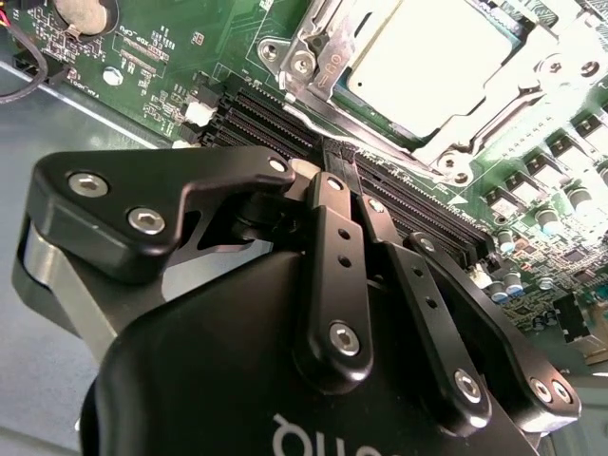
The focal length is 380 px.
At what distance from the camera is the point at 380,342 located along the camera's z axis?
3.27 inches

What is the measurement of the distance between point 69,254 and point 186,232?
3.1 cm

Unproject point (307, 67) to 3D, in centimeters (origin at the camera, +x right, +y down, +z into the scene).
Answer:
(0.2, -5.8, 13.7)

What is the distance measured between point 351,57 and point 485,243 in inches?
4.25

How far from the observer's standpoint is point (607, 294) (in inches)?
7.58

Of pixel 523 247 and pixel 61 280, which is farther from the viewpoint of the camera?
pixel 523 247

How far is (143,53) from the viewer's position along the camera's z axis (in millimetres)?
150

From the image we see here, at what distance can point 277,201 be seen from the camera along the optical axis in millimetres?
116

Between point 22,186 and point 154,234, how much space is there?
96mm

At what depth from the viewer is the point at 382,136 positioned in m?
0.154

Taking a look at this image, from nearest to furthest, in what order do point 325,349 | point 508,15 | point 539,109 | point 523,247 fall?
point 325,349 → point 508,15 → point 539,109 → point 523,247

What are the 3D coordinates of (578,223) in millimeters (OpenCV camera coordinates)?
(126, -1, 170)

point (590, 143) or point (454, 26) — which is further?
point (590, 143)

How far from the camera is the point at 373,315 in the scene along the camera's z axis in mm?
90

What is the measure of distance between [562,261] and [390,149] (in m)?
0.110

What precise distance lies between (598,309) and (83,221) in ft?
0.796

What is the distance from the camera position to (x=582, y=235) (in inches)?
6.86

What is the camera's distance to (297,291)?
0.273ft

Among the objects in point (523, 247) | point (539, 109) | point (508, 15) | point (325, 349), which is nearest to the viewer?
point (325, 349)

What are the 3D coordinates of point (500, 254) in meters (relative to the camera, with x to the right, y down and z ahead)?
(0.099, 0.014, 0.187)

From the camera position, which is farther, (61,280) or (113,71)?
(113,71)

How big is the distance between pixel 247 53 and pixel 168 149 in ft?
0.221

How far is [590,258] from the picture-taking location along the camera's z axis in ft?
0.601
